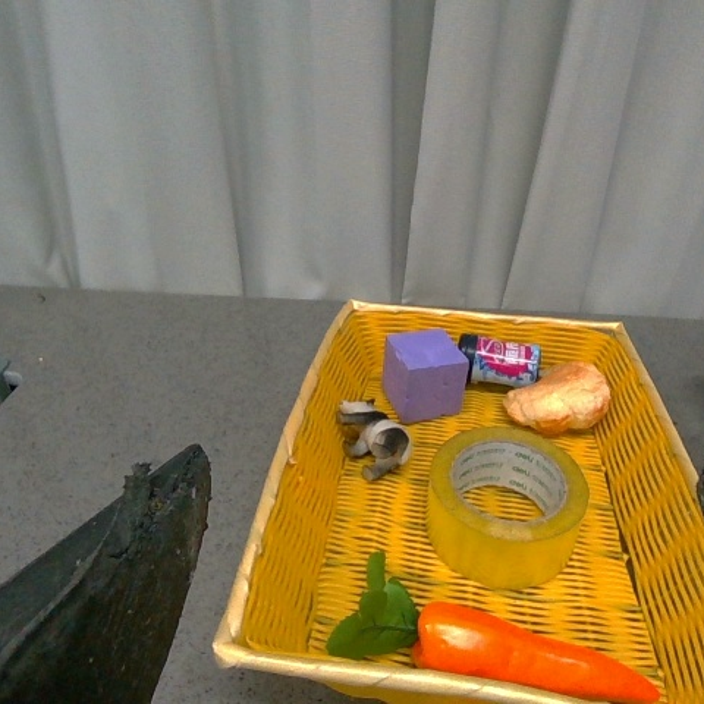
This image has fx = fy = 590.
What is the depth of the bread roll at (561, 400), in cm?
50.8
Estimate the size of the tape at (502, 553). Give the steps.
Real size ≈ 11.7 cm
Opposite edges: (479, 582), (526, 432)
Size in the image = √((526 - 479)² + (582 - 432)²) = 157 px
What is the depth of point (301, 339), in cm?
65.6
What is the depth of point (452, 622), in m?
0.331
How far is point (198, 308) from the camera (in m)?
0.704
